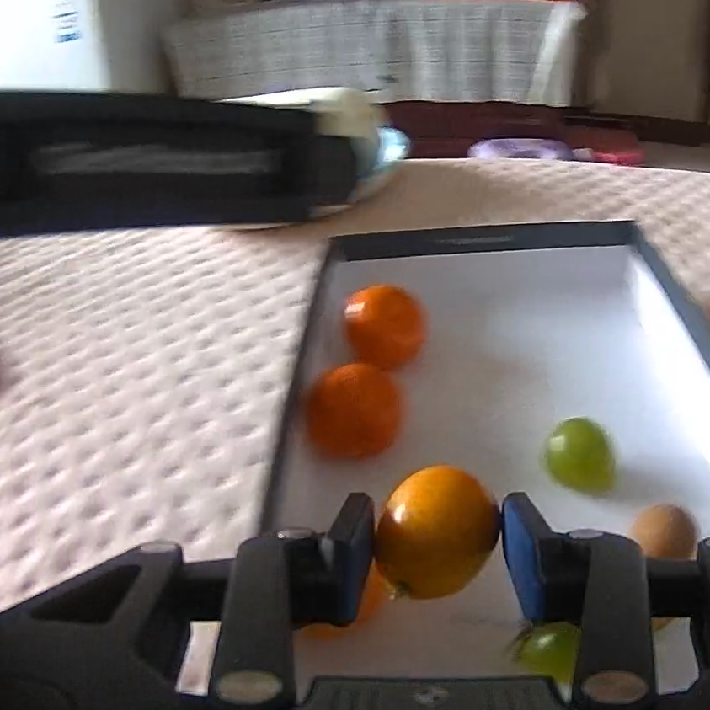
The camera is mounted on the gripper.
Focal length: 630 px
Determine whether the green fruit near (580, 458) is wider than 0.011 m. Yes
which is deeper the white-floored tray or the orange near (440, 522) The white-floored tray
